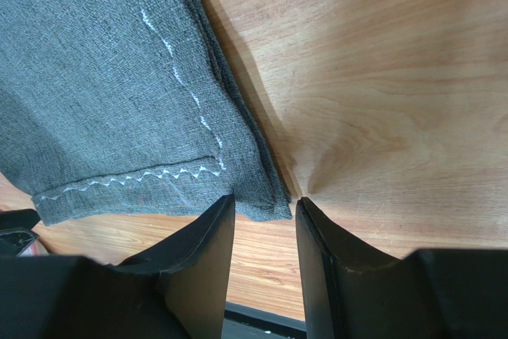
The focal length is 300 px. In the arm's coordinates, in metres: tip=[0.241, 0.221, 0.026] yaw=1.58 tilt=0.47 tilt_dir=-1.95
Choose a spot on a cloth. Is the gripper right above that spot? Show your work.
Cloth: pixel (113, 126)
Spot straight below the gripper: (266, 199)
Error right in the image ≈ -0.105 m
Error up in the image ≈ 0.012 m
Image right, in the arm's axes = (cos(yaw), sin(yaw)) = (cos(1.58), sin(1.58)) = (-0.009, 1.000)
Image up, in the arm's axes = (-sin(yaw), cos(yaw)) = (-1.000, -0.009)
Move = error right × image right + error up × image up = -0.105 × (-0.009, 1.000) + 0.012 × (-1.000, -0.009) = (-0.011, -0.105) m
Target = tip + move = (0.241, 0.221) + (-0.011, -0.105) = (0.230, 0.116) m
Length of the move = √((-0.011)² + (-0.105)²) = 0.106 m
Lined up (within 0.02 m)? 0.106 ≥ 0.02, so no
